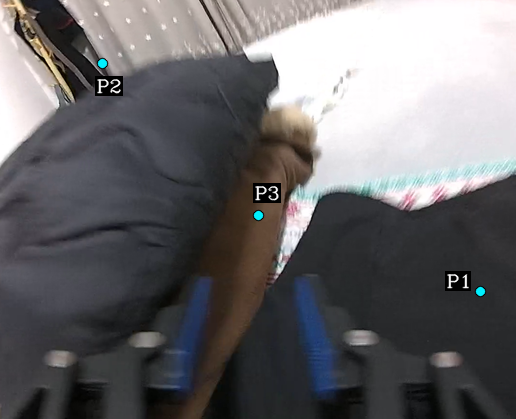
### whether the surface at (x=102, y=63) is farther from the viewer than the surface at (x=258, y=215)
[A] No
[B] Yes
[B]

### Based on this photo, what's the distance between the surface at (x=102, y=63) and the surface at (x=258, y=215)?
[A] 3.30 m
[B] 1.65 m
[B]

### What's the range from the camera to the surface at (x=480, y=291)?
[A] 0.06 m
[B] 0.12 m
[B]

